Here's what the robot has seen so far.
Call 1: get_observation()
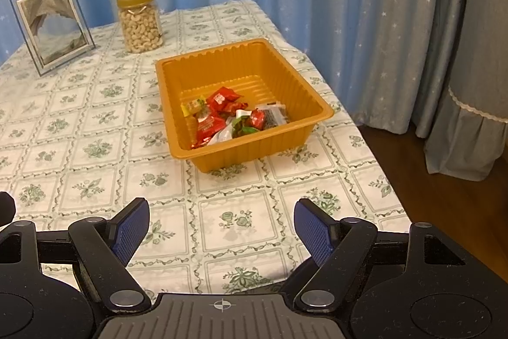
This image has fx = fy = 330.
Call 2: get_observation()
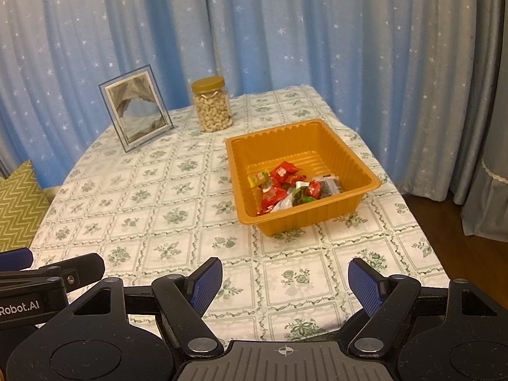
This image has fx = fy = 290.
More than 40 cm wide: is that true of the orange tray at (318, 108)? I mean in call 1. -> no
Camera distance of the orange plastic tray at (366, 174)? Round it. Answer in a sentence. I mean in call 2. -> Seen from the camera, the orange plastic tray at (366, 174) lies at a depth of 43 cm.
